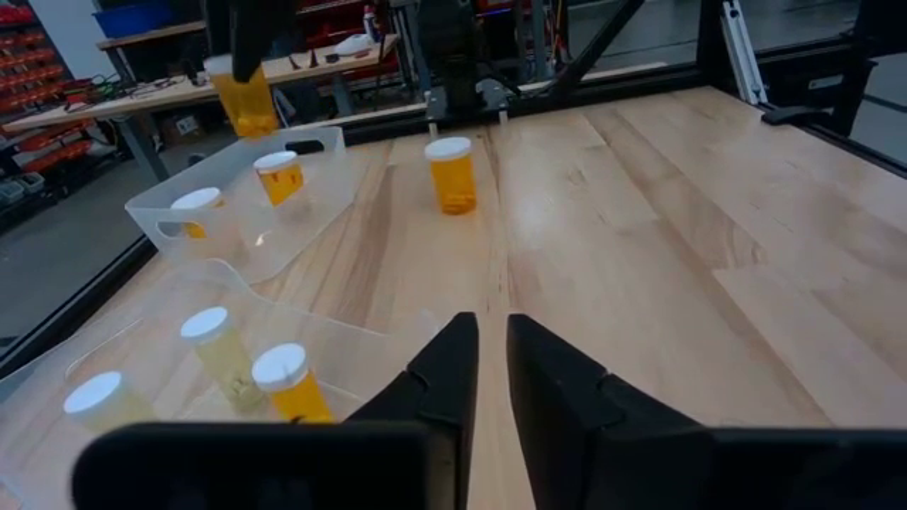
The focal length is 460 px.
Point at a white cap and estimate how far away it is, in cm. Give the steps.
Location: (281, 367)
Edge pixels: (252, 377), (304, 360)
Span in the image = √((304 − 252)² + (377 − 360)²) = 55 px
Physical span ≈ 2.6 cm
Depth = focal length × physical span / span in the image = 460 × 2.6 / 55 = 21.7 cm
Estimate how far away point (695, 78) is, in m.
0.675
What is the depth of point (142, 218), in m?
0.414
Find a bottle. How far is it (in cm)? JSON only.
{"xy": [209, 332], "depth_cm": 25.9}
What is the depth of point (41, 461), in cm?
28.0
